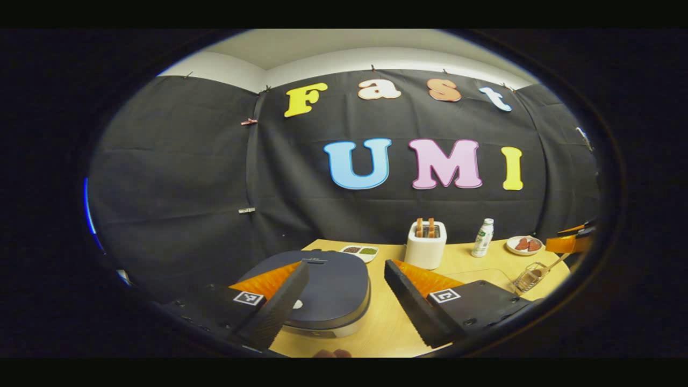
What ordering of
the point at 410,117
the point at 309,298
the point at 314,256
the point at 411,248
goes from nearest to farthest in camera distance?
the point at 309,298, the point at 314,256, the point at 411,248, the point at 410,117

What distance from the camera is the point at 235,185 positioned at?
35.52 inches

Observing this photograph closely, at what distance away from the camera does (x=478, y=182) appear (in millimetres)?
678

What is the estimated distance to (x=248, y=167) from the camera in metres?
0.967

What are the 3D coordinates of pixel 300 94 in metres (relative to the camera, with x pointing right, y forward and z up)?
(-0.270, 0.864, 0.725)

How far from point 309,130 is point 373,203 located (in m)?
0.573

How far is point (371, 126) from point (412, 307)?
2.908 ft

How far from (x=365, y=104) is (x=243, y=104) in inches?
32.62

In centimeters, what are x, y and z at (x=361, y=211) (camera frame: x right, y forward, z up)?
(9.1, 88.1, -8.7)

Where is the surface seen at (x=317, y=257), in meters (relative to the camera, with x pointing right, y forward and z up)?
(-0.062, 0.370, -0.160)

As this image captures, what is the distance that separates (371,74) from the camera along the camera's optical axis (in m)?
0.765

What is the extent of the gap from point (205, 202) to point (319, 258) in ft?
2.643

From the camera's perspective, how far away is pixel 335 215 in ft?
2.976

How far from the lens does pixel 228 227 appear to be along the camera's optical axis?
0.851 meters

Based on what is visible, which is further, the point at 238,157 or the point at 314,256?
the point at 238,157

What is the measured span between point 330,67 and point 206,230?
1395 mm

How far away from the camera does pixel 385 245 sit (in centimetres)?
81.9

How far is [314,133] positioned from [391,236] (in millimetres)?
763

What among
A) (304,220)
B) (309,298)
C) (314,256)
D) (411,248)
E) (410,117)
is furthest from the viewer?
(304,220)

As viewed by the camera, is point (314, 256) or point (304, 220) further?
point (304, 220)

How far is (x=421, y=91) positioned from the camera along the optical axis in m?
0.701

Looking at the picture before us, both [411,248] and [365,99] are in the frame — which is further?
[365,99]

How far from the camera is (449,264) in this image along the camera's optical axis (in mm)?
539
